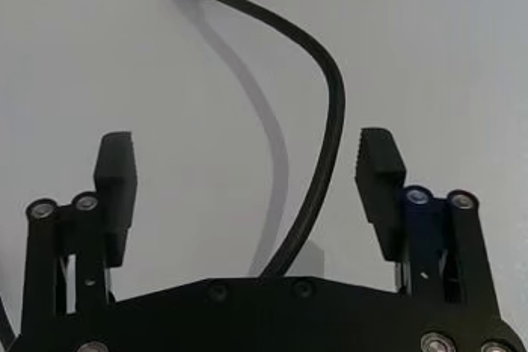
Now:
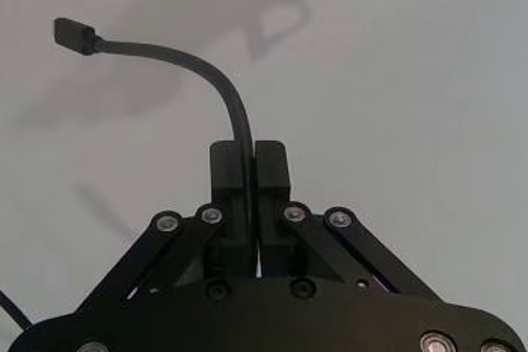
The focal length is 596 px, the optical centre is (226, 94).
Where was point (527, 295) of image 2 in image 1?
[473, 155]
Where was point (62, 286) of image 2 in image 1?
out of view
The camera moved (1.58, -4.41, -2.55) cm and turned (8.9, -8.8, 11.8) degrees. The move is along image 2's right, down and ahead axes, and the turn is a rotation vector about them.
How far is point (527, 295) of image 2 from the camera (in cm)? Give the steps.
In image 1: (473, 155)
Lens distortion: small
Corrected for the turn = (473, 155) rotated by (-8.9, 8.8, -11.8) degrees = (614, 191)
Disparity in y = 191 - 295 = -104 px
Pixels from centre = 191 - 94 = 97 px
Depth = (focal length * move down - pixels from centre * move ahead) / disparity = (596 * (-4.41) - 97 * (-2.55)) / (-104) = (-2628.36 - (-247.35)) / (-104) = -2381.01 / (-104) = 22.9 cm
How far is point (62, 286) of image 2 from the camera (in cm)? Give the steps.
In image 1: out of view, so can't triangulate
Depth: about 31.7 cm
